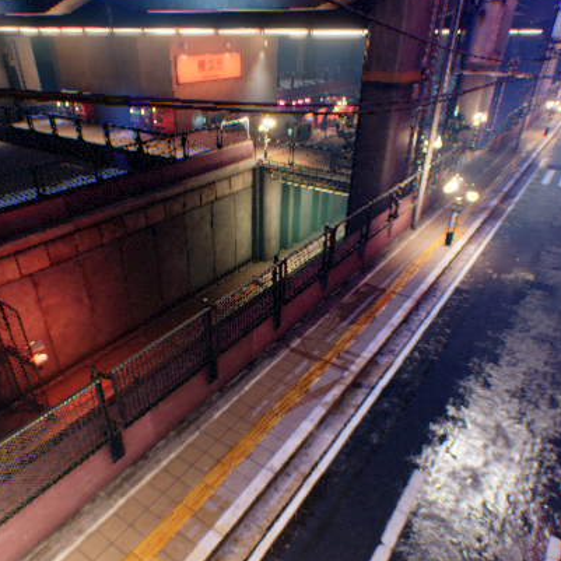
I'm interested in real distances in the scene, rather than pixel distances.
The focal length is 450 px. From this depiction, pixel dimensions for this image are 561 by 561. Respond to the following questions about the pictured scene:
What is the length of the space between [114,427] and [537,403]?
27.8 feet

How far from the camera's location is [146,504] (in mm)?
6779

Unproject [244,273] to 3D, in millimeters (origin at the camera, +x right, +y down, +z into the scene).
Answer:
(-2259, -312, 27229)

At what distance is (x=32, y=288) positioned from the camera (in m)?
16.4

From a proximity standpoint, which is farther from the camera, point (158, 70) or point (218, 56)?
point (218, 56)

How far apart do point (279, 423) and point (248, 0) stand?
16.5 m

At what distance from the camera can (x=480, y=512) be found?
7132mm

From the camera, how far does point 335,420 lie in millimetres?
8820

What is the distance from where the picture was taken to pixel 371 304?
12.5 meters

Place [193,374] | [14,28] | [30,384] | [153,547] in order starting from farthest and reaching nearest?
[14,28] > [30,384] > [193,374] > [153,547]

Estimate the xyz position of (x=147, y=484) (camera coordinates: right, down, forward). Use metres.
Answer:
(-2.22, 3.42, 7.10)

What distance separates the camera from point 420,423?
29.1 feet

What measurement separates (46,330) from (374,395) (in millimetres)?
13687

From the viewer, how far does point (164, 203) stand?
2086 cm

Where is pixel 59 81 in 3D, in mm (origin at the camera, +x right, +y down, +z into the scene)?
(-24182, -21391, 49777)

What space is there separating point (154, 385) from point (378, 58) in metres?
14.4

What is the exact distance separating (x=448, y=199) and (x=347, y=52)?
215ft

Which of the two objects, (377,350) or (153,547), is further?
(377,350)

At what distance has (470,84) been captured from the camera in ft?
92.4

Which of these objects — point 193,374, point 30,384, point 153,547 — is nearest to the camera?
point 153,547

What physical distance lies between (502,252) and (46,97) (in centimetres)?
1599

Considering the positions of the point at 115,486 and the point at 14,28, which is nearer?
the point at 115,486

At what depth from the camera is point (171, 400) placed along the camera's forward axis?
7891 mm
